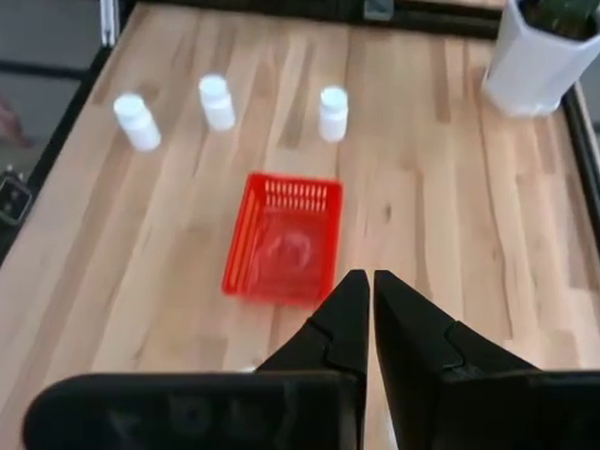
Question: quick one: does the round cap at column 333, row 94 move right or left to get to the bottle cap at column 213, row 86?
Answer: left

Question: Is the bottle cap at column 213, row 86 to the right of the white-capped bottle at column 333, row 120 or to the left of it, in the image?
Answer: left

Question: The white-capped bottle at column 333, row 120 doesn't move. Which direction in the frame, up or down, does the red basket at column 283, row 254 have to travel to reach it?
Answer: up

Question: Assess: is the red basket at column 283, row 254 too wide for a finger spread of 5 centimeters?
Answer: Yes.

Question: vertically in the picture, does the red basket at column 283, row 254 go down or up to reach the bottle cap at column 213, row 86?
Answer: up

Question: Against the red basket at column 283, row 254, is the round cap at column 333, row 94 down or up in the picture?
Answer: up

